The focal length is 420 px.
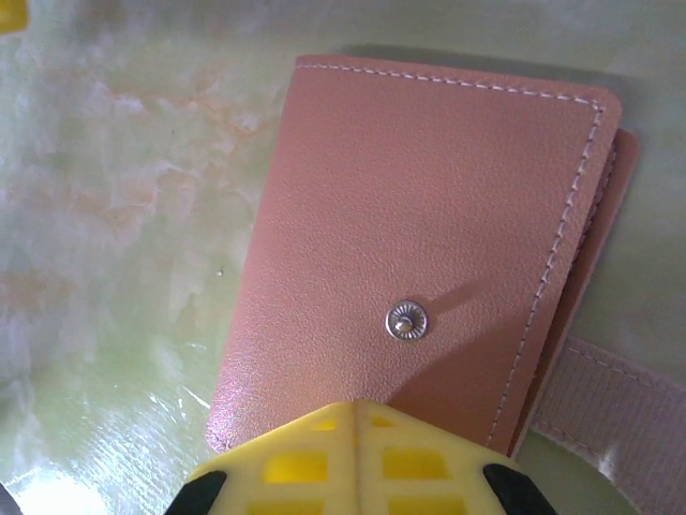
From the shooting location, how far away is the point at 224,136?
134 millimetres

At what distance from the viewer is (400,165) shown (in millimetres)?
89

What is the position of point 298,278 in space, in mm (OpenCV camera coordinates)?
(-11, 5, 100)

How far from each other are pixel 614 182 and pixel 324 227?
6.0cm

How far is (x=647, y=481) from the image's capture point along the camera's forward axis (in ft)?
0.257

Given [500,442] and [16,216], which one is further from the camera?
[16,216]

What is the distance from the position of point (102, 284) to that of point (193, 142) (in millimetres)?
72

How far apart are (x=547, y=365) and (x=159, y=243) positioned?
12.9cm

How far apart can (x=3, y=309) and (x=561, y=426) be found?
0.246m

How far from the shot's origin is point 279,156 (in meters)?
0.105

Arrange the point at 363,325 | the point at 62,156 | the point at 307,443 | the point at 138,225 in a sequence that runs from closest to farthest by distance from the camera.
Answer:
the point at 307,443
the point at 363,325
the point at 138,225
the point at 62,156

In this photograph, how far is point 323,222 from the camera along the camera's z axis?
97mm

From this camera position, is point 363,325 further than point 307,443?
Yes

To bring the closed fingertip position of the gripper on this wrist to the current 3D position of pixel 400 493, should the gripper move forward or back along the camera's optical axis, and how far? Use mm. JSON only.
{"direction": "back", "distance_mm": 35}

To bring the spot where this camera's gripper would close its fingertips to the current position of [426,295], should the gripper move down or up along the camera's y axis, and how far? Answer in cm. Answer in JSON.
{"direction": "up", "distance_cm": 2.9}

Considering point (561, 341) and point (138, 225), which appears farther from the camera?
point (138, 225)

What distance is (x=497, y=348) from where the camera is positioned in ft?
0.267

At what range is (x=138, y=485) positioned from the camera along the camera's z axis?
15.4 centimetres

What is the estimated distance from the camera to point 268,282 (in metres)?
0.104

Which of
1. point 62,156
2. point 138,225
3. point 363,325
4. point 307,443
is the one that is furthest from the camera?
point 62,156

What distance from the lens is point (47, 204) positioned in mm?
186

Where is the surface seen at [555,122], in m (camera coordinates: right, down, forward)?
(0.040, -0.026, 0.078)

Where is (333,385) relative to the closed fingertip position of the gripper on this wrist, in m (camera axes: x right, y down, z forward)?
(-0.005, -0.007, 0.002)

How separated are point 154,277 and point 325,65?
0.320 feet

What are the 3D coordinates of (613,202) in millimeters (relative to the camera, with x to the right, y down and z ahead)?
(53, -11, 81)

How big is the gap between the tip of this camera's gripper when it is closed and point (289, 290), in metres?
0.034

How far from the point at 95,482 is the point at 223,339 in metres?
0.096
